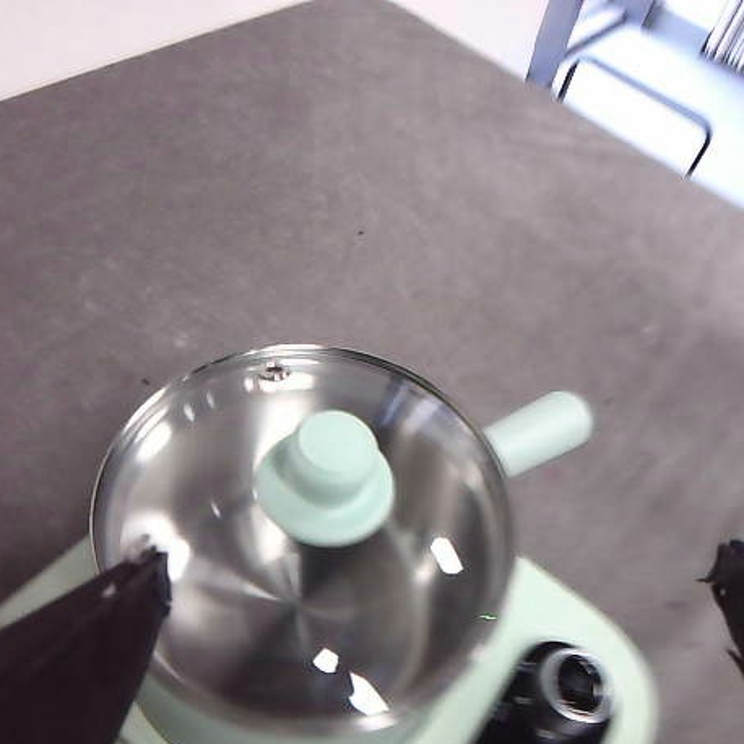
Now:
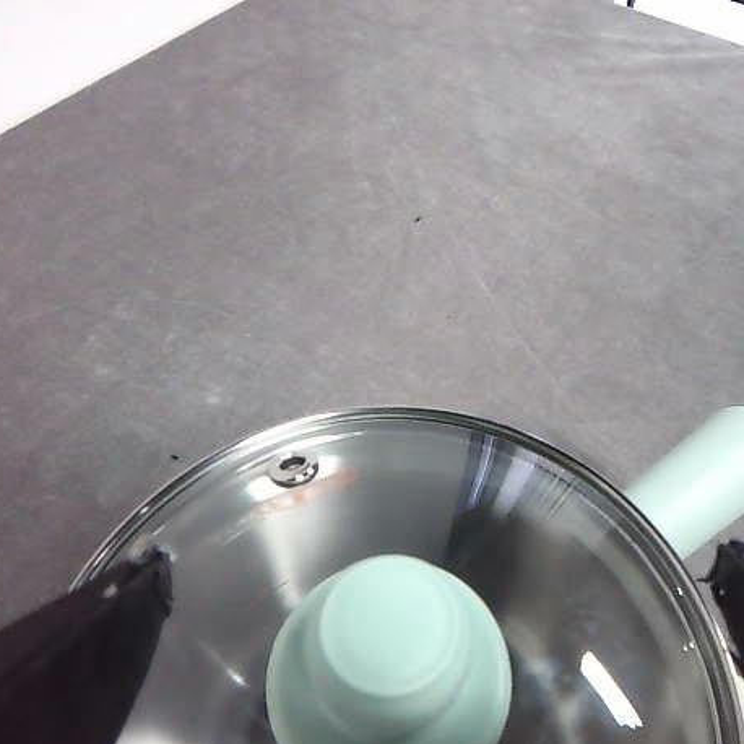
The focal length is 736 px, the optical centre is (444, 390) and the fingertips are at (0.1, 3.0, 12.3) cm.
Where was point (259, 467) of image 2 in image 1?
[252, 368]
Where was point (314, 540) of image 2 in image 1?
[280, 418]
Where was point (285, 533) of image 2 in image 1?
[265, 413]
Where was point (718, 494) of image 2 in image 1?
[538, 441]
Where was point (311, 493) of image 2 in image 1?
[284, 392]
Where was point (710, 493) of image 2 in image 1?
[533, 439]
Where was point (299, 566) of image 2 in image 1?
[272, 436]
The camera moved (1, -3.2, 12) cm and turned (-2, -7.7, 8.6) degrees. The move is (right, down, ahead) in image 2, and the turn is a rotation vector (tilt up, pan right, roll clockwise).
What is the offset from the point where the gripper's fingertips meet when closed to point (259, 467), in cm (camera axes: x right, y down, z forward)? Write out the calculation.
Same point in image 1: (252, 368)
Lens distortion: small
Without the rotation = (252, 368) rotated by (2, 7.7, -8.6) degrees = (351, 364)
Disparity in y = 364 - 467 = -103 px
Pixels from centre = 364 - 390 = -26 px
Depth = (focal length * move down - pixels from centre * move ahead) / disparity = (736 * (-3.2) - (-26) * 12) / (-103) = (-2355.2 - (-312)) / (-103) = -2043.2 / (-103) = 19.8 cm
Right of the camera = (x - centre x) * depth / focal length = (259 - 444) * 19.8 / 736 = -5.0 cm
Down from the camera = (y - centre y) * depth / focal length = (467 - 390) * 19.8 / 736 = 2.1 cm
Offset = (right, down, depth) - fingertips = (-5.0, 2.1, 19.8) - (0.1, 3.0, 12.3) = (-5.1, -0.9, 7.5) cm
Is that point where the fingertips would close? no
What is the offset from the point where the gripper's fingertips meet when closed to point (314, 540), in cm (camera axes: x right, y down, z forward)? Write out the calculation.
Same point in image 1: (280, 418)
Lens distortion: small
Without the rotation = (280, 418) rotated by (2, 7.7, -8.6) degrees = (385, 408)
Disparity in y = 408 - 540 = -132 px
Pixels from centre = 408 - 390 = 18 px
Depth = (focal length * move down - pixels from centre * move ahead) / disparity = (736 * (-3.2) - 18 * 12) / (-132) = (-2355.2 - 216) / (-132) = -2571.2 / (-132) = 19.5 cm
Right of the camera = (x - centre x) * depth / focal length = (314 - 444) * 19.5 / 736 = -3.4 cm
Down from the camera = (y - centre y) * depth / focal length = (540 - 390) * 19.5 / 736 = 4.0 cm
Offset = (right, down, depth) - fingertips = (-3.4, 4.0, 19.5) - (0.1, 3.0, 12.3) = (-3.5, 1.0, 7.2) cm
Is that point where the fingertips would close? no
